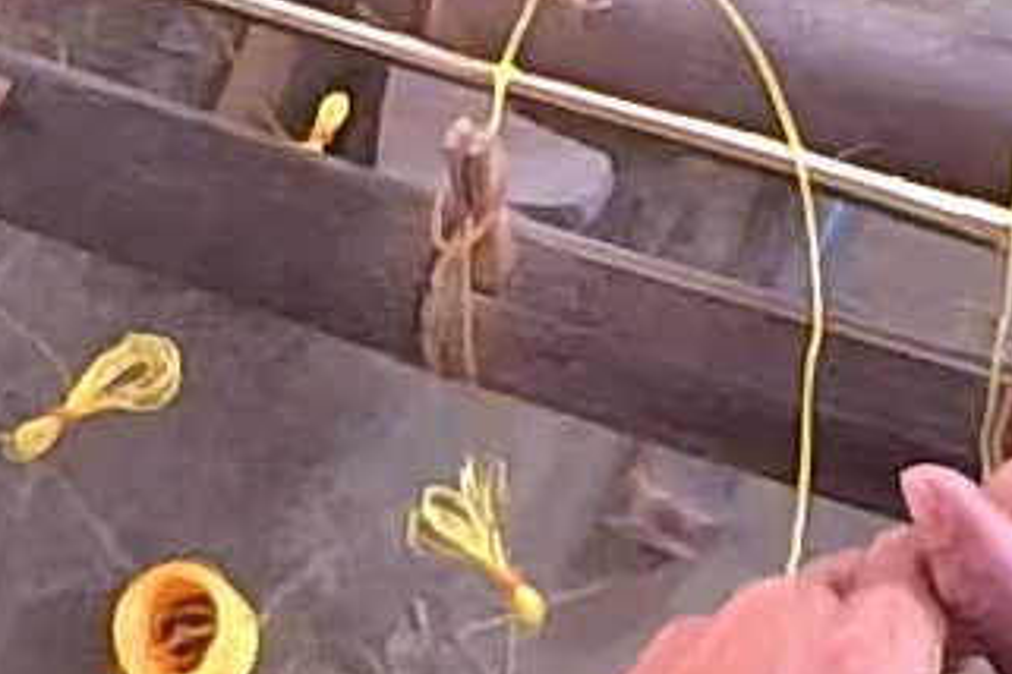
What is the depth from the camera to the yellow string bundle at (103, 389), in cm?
92.6
